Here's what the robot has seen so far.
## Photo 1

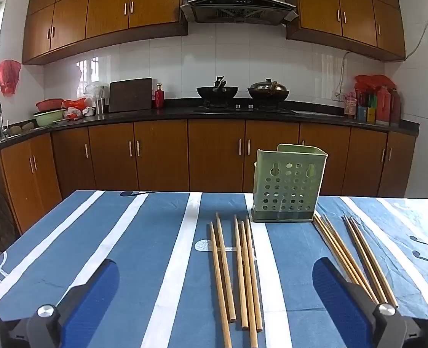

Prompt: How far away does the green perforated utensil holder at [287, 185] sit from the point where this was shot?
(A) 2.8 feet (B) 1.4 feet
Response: B

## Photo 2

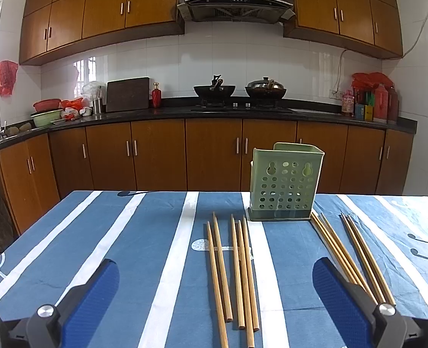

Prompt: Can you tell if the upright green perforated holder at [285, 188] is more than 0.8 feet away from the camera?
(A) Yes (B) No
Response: A

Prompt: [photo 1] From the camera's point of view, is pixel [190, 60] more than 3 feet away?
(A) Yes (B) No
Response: A

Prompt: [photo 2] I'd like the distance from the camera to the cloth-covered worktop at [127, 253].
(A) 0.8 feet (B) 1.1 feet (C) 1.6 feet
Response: B

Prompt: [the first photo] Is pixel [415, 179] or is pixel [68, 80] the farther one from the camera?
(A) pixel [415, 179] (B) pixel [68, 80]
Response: B

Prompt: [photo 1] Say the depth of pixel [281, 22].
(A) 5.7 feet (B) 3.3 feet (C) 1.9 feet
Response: A

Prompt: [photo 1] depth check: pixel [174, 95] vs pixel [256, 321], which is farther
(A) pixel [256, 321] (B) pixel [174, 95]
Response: B

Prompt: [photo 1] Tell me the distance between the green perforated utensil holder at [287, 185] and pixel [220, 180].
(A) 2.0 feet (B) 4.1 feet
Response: B

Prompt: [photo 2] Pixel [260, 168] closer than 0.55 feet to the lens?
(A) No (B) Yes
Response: A

